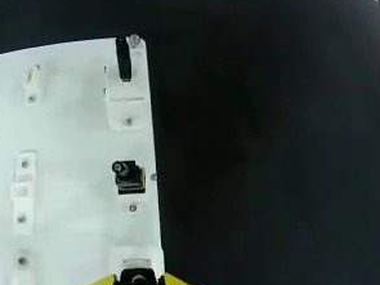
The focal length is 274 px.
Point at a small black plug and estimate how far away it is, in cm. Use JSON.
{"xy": [126, 177], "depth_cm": 16.0}
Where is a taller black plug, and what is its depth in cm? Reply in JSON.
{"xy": [124, 57], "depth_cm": 16.1}
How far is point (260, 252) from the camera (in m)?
0.175
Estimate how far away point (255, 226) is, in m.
0.180
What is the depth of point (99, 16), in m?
0.231
